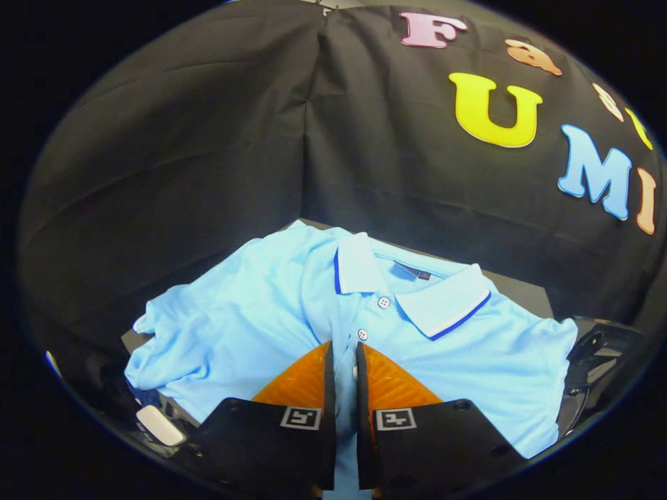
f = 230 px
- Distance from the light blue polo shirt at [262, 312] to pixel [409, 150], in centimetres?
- 68.1 centimetres
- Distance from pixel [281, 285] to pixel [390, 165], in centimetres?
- 62.2 centimetres
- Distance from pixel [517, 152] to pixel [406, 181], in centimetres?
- 40.1 centimetres
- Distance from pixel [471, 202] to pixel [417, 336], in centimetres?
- 63.8 centimetres
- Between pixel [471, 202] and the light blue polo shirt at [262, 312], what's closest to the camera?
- The light blue polo shirt at [262, 312]
